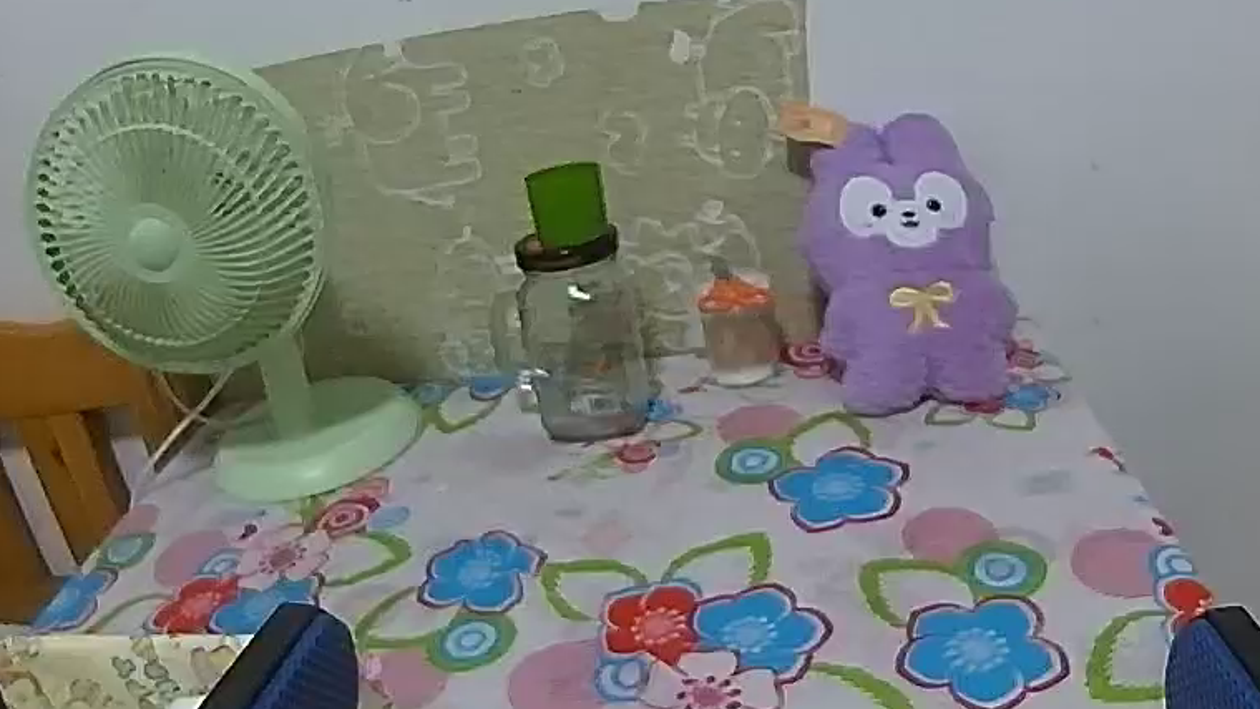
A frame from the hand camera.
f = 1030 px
**Question:** Viewing this photo on a small screen that starts at the top and scrolls down, which of the purple plush rabbit or the green desk fan comes into view first?
**Answer:** the green desk fan

**Question:** In a horizontally flipped copy of this photo, which side of the green desk fan would the purple plush rabbit be on: right or left?
**Answer:** left

**Question:** From which side of the photo should a sideways-moving cover start so that the purple plush rabbit stays visible longer than the green desk fan, right or left?
**Answer:** left

**Question:** Suppose the image is mirrored top-to-bottom; is the purple plush rabbit then positioned lower in it than the green desk fan?
**Answer:** no

